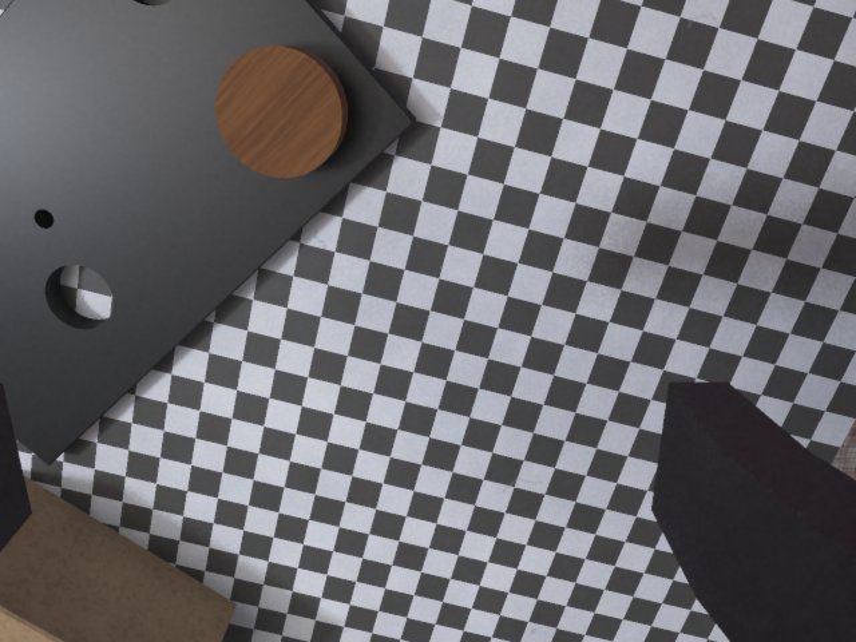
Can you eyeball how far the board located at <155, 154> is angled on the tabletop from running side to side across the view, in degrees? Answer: 42
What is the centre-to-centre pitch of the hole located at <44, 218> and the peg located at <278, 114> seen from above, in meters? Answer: 0.073
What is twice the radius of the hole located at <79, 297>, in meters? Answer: 0.019
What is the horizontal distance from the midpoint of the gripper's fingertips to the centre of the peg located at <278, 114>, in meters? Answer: 0.045
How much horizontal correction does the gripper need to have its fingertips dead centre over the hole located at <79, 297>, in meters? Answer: 0.090
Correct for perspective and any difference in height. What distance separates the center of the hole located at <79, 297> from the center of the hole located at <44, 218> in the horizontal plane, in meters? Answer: 0.023
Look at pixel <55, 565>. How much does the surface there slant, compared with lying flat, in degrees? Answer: 90
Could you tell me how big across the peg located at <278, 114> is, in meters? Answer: 0.030
